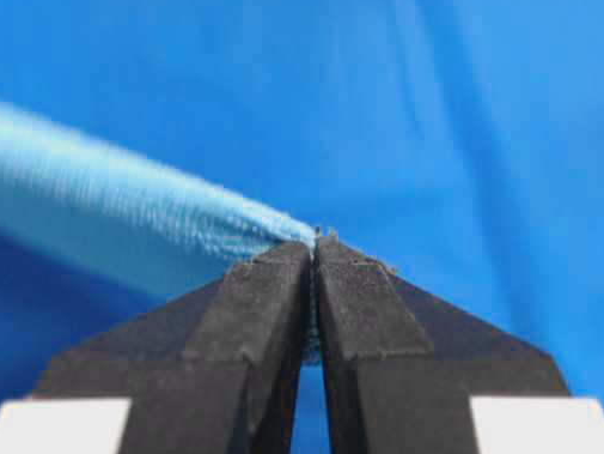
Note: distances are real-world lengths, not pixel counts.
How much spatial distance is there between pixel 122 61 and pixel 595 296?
25.0 cm

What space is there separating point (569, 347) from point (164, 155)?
199mm

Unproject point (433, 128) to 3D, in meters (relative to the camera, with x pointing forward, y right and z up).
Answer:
(0.346, 0.060, 0.045)

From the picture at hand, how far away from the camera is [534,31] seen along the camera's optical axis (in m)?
0.357

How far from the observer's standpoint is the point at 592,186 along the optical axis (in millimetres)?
325

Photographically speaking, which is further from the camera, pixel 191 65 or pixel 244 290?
pixel 191 65

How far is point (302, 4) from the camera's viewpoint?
38.1 cm

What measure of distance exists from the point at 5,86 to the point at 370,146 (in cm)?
19.2

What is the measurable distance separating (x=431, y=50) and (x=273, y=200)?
10.5 cm

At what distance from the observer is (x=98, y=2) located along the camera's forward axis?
1.316 ft

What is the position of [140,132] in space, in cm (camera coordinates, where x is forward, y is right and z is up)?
(36.7, -7.8, 4.5)

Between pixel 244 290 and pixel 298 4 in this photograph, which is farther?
pixel 298 4

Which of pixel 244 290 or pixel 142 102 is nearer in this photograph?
pixel 244 290

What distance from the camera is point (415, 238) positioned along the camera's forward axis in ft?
1.073

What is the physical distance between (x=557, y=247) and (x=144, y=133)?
0.196m

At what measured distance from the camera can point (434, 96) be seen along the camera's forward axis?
1.156 feet

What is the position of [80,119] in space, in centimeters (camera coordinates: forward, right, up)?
(37.6, -10.9, 5.3)

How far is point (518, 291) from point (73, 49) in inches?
9.91

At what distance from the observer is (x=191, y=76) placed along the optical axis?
0.375 m

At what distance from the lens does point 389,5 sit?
0.374 meters

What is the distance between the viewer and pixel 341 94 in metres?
0.359
